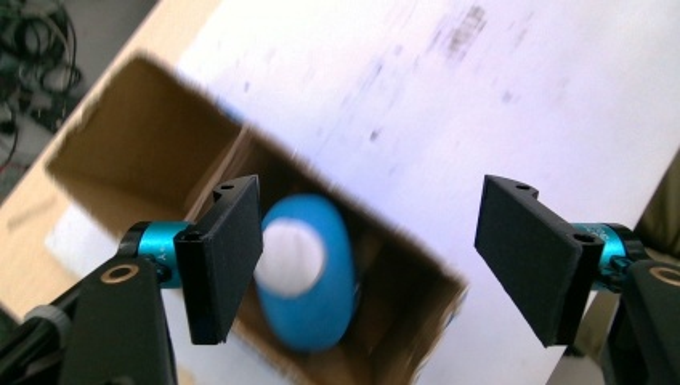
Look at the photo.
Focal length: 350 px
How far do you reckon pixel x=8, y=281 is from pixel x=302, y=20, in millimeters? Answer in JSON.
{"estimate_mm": 438}
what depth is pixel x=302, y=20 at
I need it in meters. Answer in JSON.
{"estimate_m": 0.403}
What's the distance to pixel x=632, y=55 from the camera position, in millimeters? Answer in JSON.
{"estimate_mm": 361}
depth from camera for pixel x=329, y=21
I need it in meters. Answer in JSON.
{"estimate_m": 0.399}
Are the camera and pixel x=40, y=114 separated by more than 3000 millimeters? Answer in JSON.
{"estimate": false}
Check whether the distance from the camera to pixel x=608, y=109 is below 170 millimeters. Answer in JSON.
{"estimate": false}
